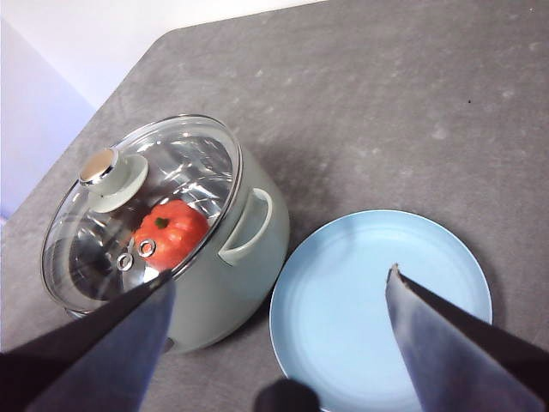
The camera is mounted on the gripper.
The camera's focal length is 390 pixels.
**Report the depth value at the pumpkin at pixel column 170, row 233. I need it in mm.**
It's about 396 mm away.

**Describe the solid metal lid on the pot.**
The pot's lid is see-through with a rim, not solid metal.

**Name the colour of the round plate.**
Light blue

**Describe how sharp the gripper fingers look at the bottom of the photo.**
Blurry and out of focus

**camera to the surface at column 315, row 201 distance pls
I need it in mm.**
Its depth is about 477 mm.

**Work out how much farther the surface at column 487, row 257 lies from the camera than the surface at column 416, row 295 does. I need it in mm.**
By about 264 mm.

**distance the surface at column 467, row 330 and the pumpkin at pixel column 170, row 233
I need it in mm.**
That's roughly 356 mm.

